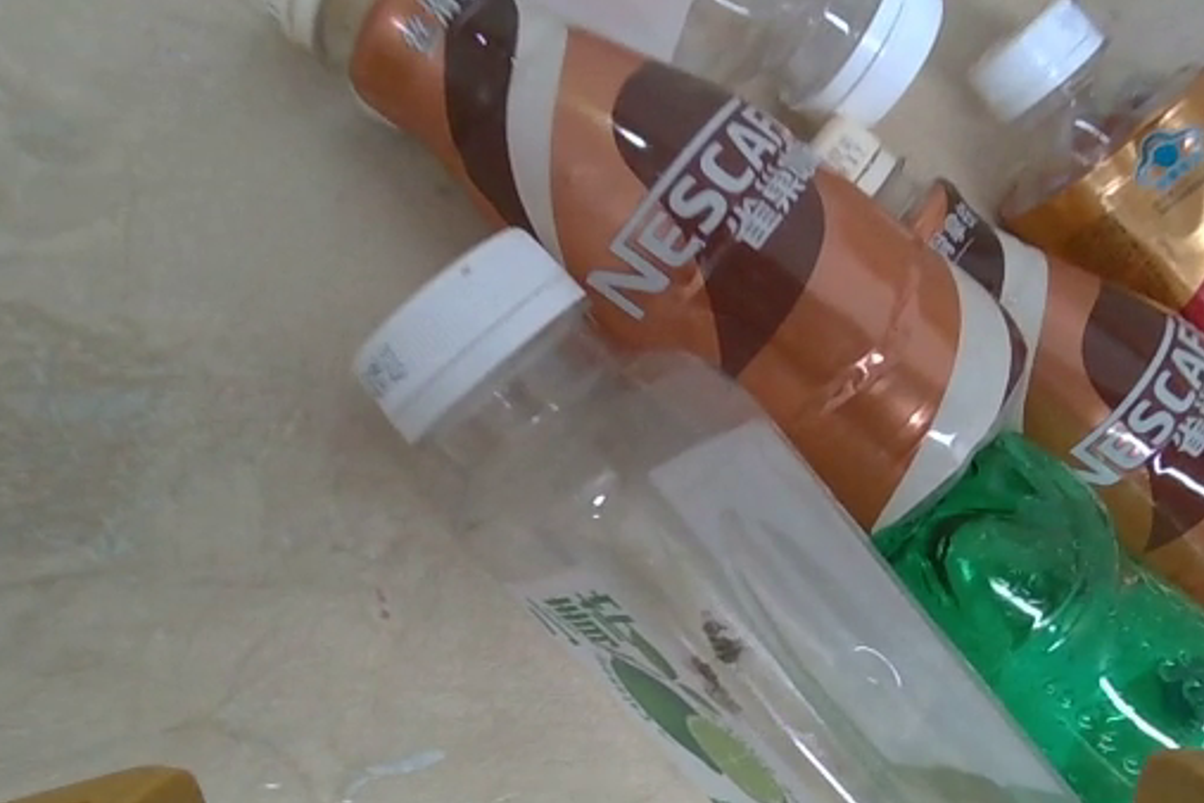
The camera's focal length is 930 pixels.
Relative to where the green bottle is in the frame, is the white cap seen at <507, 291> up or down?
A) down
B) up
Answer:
B
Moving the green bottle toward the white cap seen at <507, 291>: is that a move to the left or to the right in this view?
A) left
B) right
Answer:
A
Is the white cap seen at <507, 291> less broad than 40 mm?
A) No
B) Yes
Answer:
B
